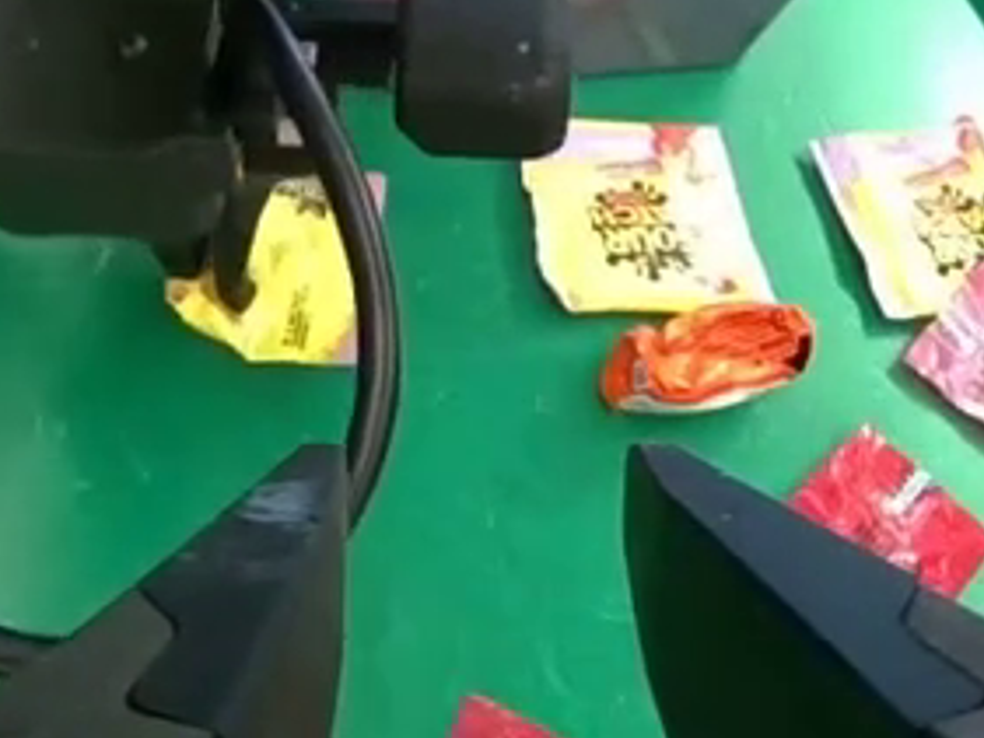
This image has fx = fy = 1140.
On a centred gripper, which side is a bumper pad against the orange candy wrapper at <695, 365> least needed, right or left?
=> left
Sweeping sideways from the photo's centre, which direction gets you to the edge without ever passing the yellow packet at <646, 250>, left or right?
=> left
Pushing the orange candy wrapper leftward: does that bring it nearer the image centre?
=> yes
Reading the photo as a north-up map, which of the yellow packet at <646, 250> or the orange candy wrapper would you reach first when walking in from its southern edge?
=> the orange candy wrapper
